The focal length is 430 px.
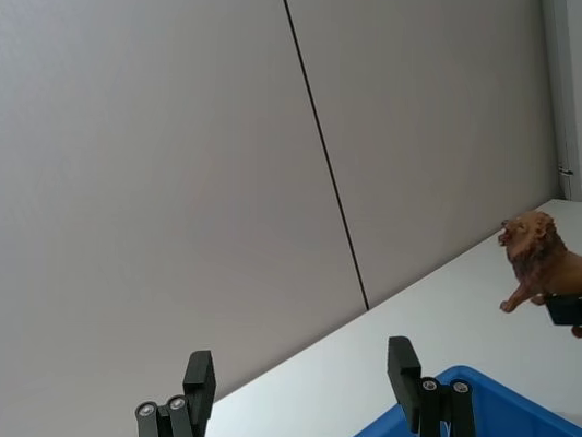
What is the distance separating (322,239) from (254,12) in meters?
0.282

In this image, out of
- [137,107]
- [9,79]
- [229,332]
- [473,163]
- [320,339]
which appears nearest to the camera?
[9,79]

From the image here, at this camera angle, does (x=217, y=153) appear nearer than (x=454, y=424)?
No

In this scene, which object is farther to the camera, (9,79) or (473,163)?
(473,163)

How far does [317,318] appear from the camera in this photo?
0.578 meters

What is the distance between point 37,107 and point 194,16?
7.07 inches

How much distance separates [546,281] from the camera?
0.886 ft

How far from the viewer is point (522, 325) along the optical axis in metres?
0.490

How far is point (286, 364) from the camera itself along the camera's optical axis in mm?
542

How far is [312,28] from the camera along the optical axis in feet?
1.655

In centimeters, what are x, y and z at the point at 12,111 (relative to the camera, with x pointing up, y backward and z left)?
(9.7, -38.5, 25.4)

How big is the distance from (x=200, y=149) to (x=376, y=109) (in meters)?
0.240

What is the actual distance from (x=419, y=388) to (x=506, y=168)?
62.9cm

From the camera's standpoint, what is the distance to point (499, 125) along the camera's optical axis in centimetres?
66.9

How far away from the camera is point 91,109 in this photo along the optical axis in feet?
1.356

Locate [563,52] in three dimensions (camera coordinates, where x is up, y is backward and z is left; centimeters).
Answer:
(24.8, -64.1, -41.0)

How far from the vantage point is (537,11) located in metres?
0.655

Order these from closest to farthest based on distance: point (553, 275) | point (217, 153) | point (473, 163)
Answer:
point (553, 275) < point (217, 153) < point (473, 163)

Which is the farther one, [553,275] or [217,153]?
[217,153]

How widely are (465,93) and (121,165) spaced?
48.5 centimetres

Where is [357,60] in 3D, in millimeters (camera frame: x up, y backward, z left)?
(198, -538, -84)

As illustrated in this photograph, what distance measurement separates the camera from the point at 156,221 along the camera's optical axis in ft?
1.513

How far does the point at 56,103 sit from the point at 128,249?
15.9cm
